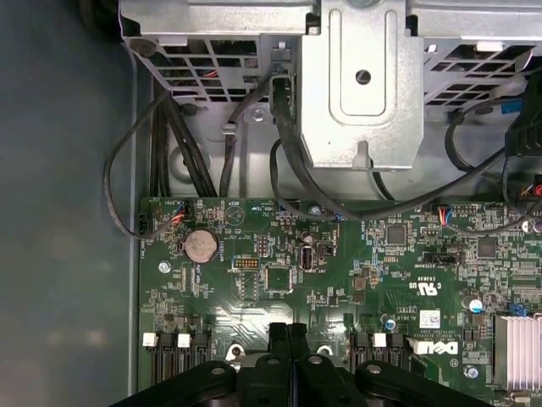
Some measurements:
**Depth to the motherboard at pixel (340, 280), please.
(A) 14.3 cm
(B) 21.2 cm**
B

**The motherboard at pixel (340, 280) from pixel (151, 346), distance?
(A) 20.8 cm
(B) 62.2 cm
(C) 36.0 cm
(D) 12.0 cm**
D

**How far is pixel (273, 97) from me, looking through this camera?
(A) 28.2 cm
(B) 52.8 cm
(C) 8.1 cm
(D) 15.1 cm**
D

**Depth of pixel (149, 174) from the viewer?
(A) 15.9 cm
(B) 22.4 cm**
B

**Tell me how far into the scene pixel (333, 217) sits, measured from the camera.
(A) 34.5 cm
(B) 21.2 cm
(C) 13.0 cm
(D) 56.1 cm**
B

**Please tell me the depth of pixel (345, 69) as seen from the camera.
(A) 21.4 cm
(B) 8.0 cm
(C) 4.9 cm
(D) 13.1 cm**
D

